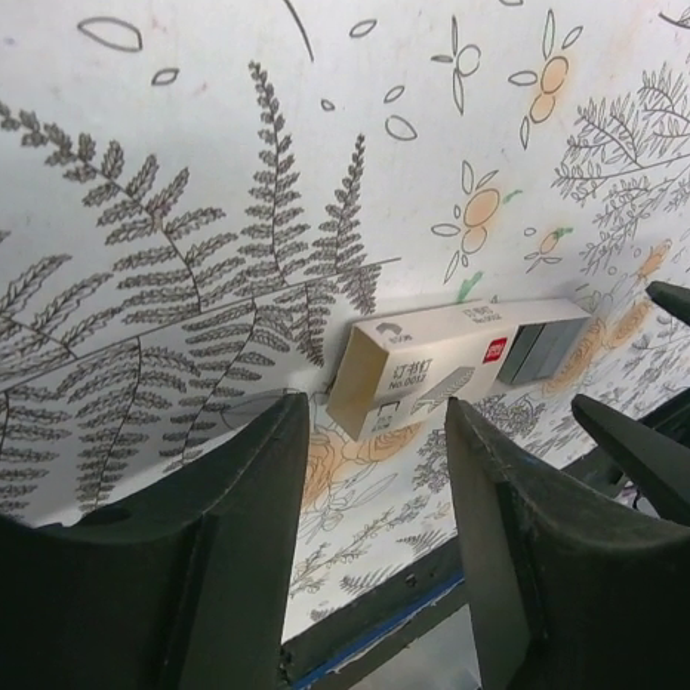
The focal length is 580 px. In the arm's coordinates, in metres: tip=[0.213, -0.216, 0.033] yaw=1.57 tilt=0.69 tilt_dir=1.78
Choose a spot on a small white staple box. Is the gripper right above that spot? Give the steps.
Small white staple box: pixel (431, 357)
Going straight down, the gripper lands at: (371, 405)
Error right in the image ≈ 0.018 m
Error up in the image ≈ 0.007 m
Image right, in the arm's axes = (cos(yaw), sin(yaw)) = (cos(1.57), sin(1.57)) = (0.001, 1.000)
Image up, in the arm's axes = (-sin(yaw), cos(yaw)) = (-1.000, 0.001)
Move = error right × image right + error up × image up = 0.018 × (0.001, 1.000) + 0.007 × (-1.000, 0.001) = (-0.007, 0.018) m
Goal = tip + move = (0.213, -0.216) + (-0.007, 0.018) = (0.206, -0.198) m
Length of the move = √((-0.007)² + 0.018²) = 0.019 m
Lined up (within 0.02 m)? 0.019 < 0.02, so yes
